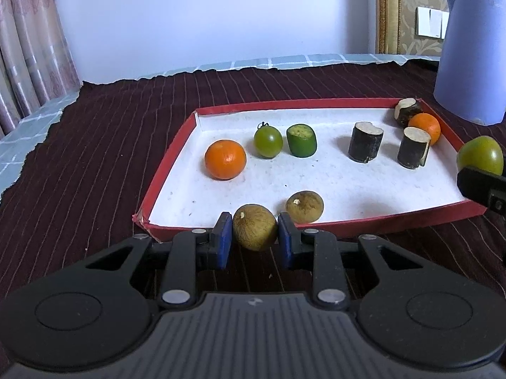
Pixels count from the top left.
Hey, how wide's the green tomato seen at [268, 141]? 0.033 m
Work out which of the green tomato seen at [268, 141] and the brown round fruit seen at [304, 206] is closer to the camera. the brown round fruit
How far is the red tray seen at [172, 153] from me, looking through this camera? 0.273 m
